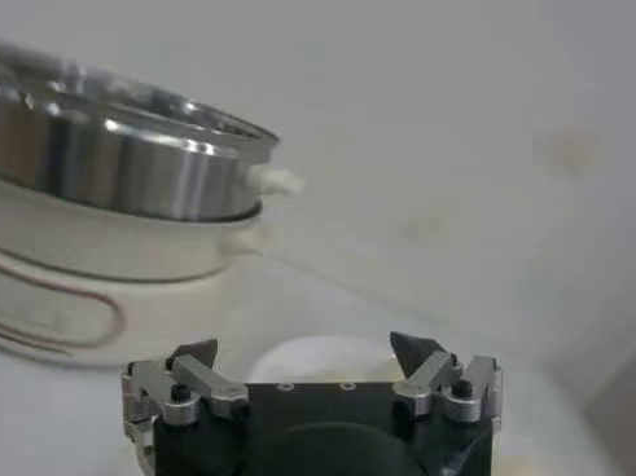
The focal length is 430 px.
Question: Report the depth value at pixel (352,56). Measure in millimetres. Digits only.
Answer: 652

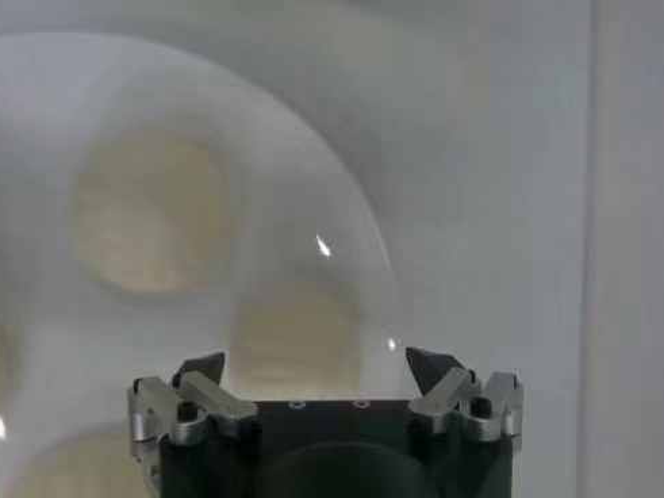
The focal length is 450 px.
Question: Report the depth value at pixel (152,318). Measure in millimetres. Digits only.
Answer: 229

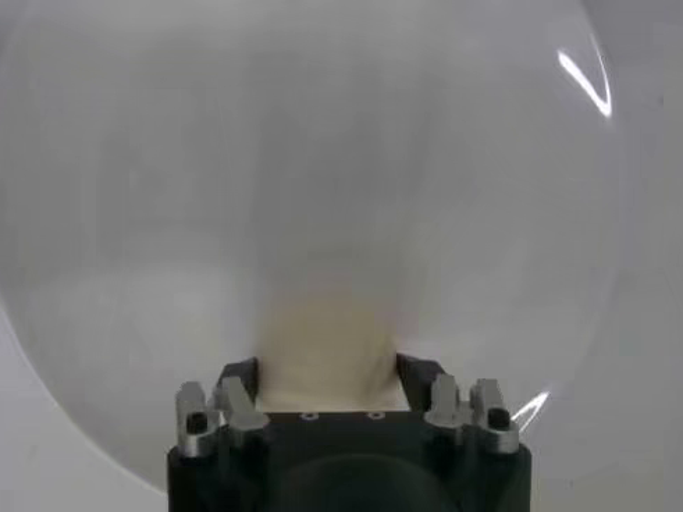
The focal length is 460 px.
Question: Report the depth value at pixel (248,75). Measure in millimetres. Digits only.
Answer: 213

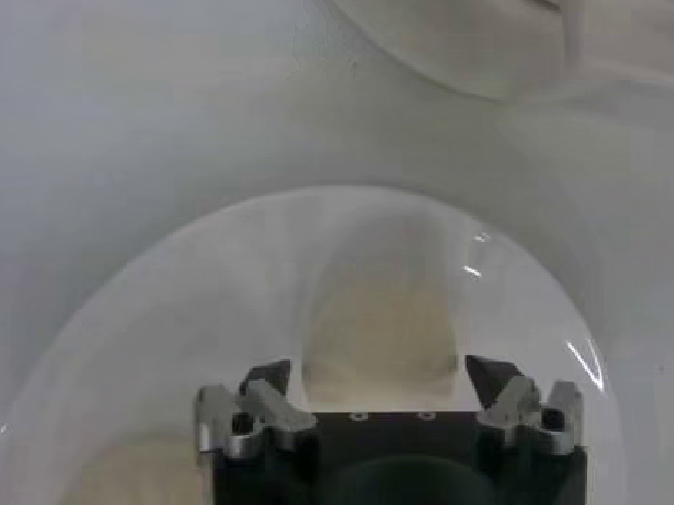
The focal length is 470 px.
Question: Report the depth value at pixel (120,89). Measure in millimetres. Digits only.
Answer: 228

